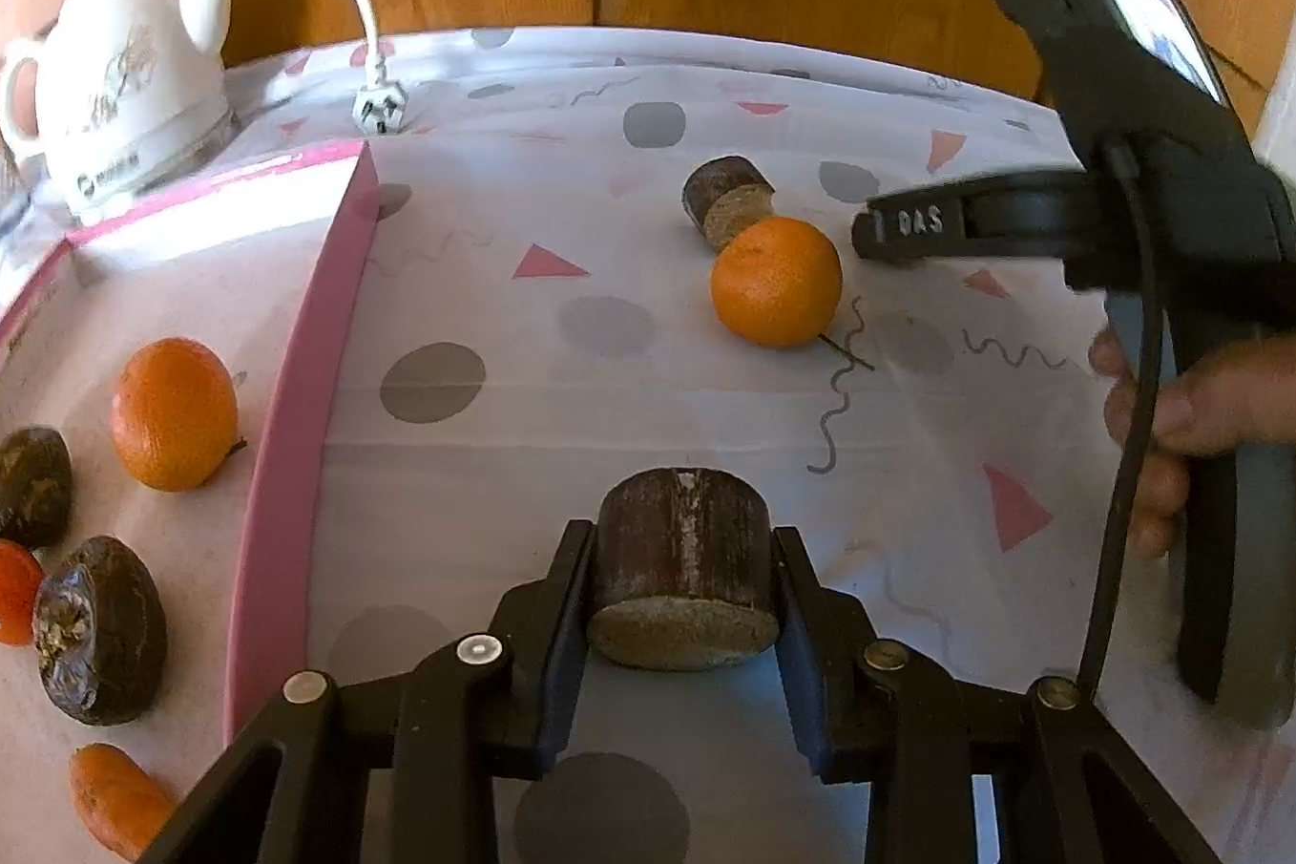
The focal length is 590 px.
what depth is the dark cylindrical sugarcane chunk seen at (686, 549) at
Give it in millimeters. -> 93 mm or so.
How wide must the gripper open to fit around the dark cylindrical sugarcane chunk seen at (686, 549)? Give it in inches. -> It's about 1.2 in across.
